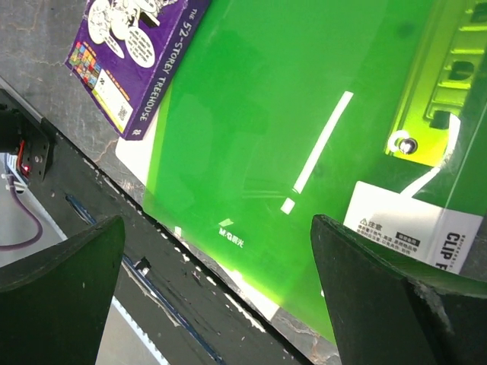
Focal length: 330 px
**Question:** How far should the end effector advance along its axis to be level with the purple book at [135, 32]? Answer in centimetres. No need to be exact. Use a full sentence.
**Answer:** The forward offset of the purple book at [135, 32] from the gripper's fingertips along the tool axis is 20 centimetres.

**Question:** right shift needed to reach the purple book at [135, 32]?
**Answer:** No

